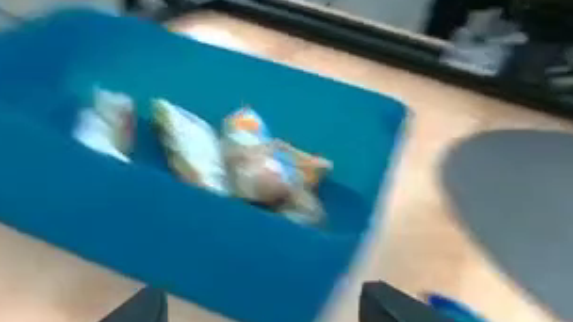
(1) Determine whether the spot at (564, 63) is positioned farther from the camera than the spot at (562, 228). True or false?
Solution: true
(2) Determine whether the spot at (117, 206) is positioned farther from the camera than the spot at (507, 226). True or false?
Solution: false
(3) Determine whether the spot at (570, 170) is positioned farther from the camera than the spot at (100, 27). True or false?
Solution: true
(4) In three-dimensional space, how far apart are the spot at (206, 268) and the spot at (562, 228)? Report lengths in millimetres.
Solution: 275
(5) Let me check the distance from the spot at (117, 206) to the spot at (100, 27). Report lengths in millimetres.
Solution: 206
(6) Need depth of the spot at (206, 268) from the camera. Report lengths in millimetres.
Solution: 272
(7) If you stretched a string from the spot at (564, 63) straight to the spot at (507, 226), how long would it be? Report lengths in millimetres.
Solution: 275
